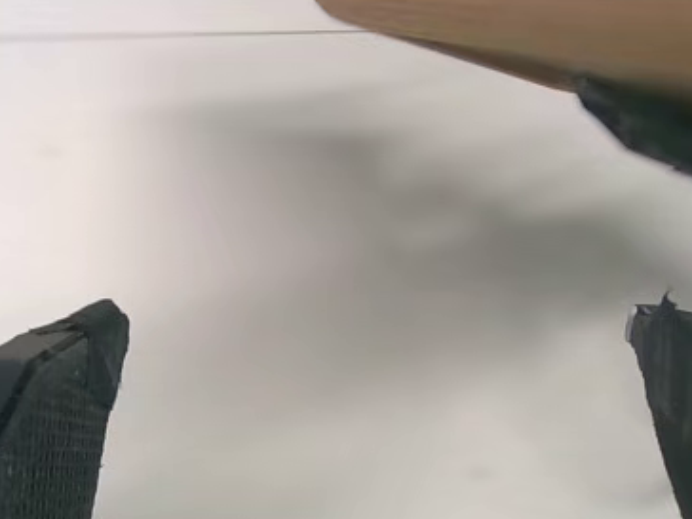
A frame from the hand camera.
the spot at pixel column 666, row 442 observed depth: 9.7 cm
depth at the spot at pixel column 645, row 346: 10.9 cm
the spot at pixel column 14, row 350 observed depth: 7.9 cm
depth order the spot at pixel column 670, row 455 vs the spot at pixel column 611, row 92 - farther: the spot at pixel column 611, row 92
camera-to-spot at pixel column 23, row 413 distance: 6.9 cm
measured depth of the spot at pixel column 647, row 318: 10.9 cm
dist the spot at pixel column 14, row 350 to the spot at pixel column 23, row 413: 1.3 cm
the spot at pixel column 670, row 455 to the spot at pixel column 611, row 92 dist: 10.3 cm
